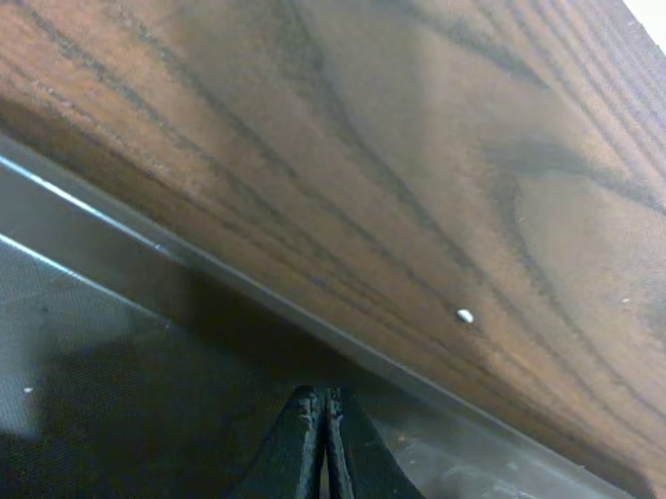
Looking at this photo, is point (401,284) farther from the camera than point (543,268)?
(a) No
(b) Yes

(a)

What is the distance between the camera and point (110,437)?
(a) 88 millimetres
(b) 386 millimetres
(c) 42 millimetres
(d) 184 millimetres

(a)

If I'm looking through this camera, how far away is point (11,366)?
(a) 81 millimetres
(b) 46 millimetres

(a)

What's the distance to point (504,111) from the camera position?
(a) 80 millimetres
(b) 44 millimetres
(c) 147 millimetres

(c)

Tell me how far into the scene point (258,386) sits, measured from the camera.
(a) 223 millimetres
(b) 47 millimetres
(c) 488 millimetres
(d) 102 millimetres

(d)

How far back from the lens is point (583,290)?
(a) 85 millimetres
(b) 162 millimetres

(b)

